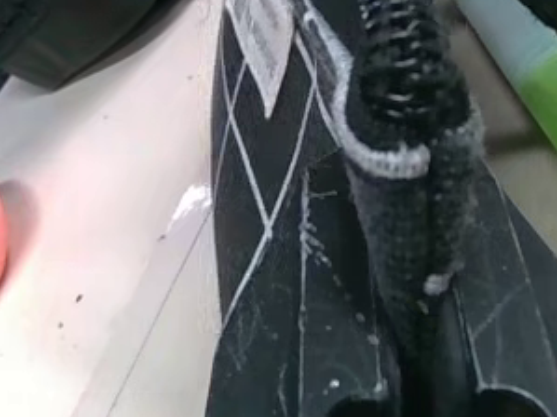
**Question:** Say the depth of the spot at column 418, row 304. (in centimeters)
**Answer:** 6.4 cm

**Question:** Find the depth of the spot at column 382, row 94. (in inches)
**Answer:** 2.3 in

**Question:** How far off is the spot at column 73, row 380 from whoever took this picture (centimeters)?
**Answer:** 24.4 cm

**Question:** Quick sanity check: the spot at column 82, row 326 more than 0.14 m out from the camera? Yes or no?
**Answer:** yes

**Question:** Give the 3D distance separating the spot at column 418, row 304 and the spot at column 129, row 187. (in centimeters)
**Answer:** 25.2 cm

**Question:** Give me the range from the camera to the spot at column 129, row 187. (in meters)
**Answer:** 0.305 m

